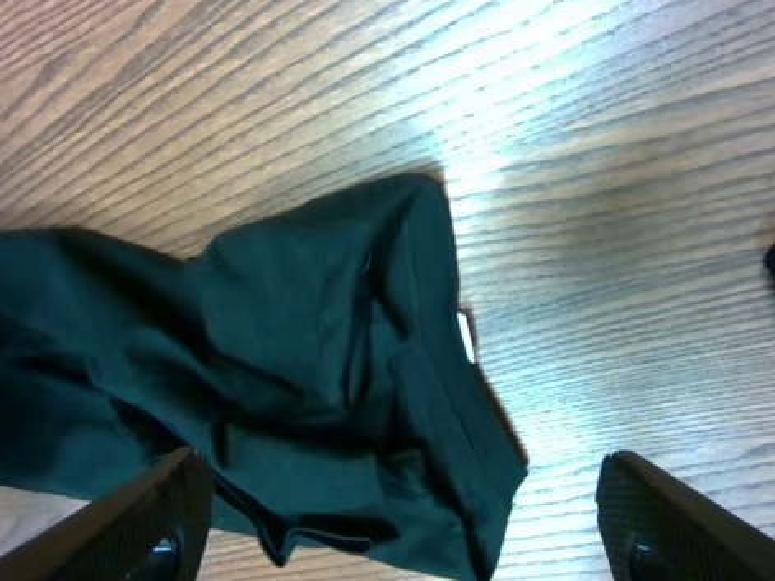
How far does the TCP still need to travel forward to reach the level of the small white tag? Answer: around 16.4 cm
how much do we shift the wrist sideways to center the fingers on the small white tag Answer: right 3.0 cm
